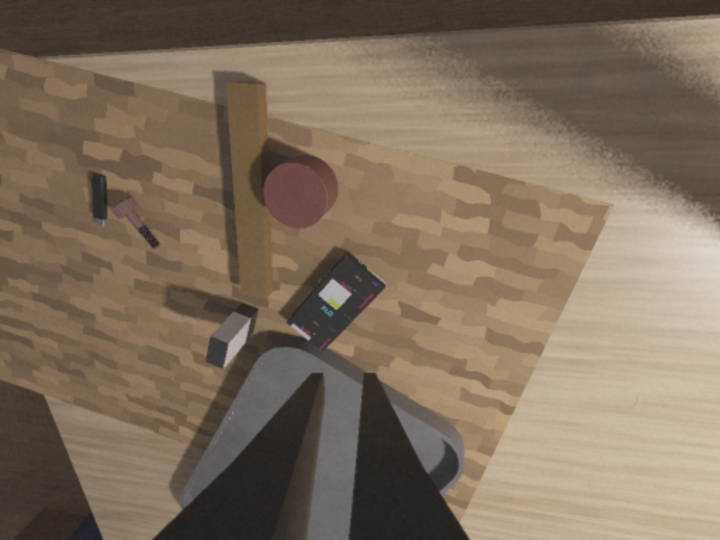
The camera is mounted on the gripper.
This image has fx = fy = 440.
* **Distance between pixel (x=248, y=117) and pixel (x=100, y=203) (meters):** 0.155
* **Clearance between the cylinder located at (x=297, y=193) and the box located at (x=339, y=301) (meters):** 0.032
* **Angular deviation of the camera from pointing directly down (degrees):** 27
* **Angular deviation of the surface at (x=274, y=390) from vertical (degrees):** 90
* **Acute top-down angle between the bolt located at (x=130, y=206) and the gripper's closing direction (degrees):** 57
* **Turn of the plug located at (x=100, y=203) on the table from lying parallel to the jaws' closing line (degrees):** 74
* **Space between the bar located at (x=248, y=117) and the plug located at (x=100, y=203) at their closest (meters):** 0.115
